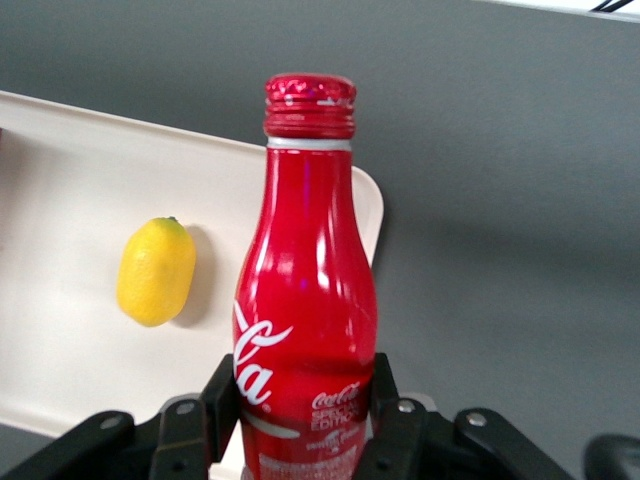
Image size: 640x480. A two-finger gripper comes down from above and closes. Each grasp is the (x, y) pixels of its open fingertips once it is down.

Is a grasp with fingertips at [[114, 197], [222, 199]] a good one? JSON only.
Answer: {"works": false, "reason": "misses"}

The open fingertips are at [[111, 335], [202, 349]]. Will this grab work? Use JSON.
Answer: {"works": false, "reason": "misses"}

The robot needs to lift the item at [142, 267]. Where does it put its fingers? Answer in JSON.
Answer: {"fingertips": [[108, 275], [217, 262]]}

